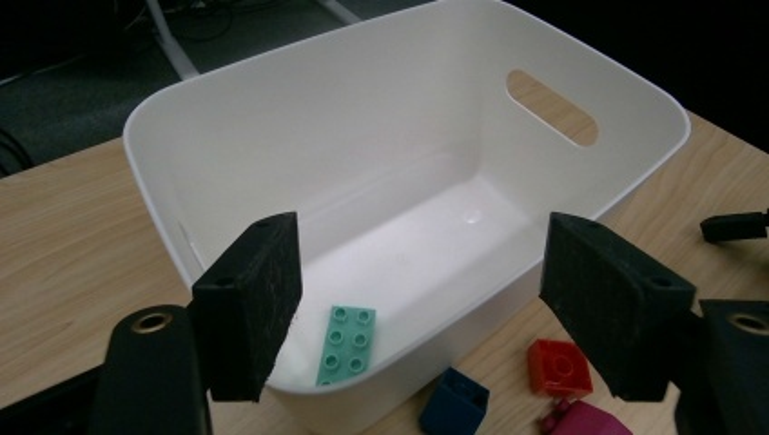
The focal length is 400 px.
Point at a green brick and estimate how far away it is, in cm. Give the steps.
Pixel: (349, 341)
Opposite edges: (325, 343), (369, 351)
Apparent size = sqrt((369 - 325)^2 + (351 - 343)^2) = 45 px
Actual size: about 3.0 cm
Distance = focal length * actual size / apparent size = 400 * 3.0 / 45 = 26.7 cm
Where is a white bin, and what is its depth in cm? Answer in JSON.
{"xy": [361, 129], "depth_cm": 30.8}
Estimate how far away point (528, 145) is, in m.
0.31
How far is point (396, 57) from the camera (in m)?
0.28
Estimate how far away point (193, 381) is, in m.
0.05
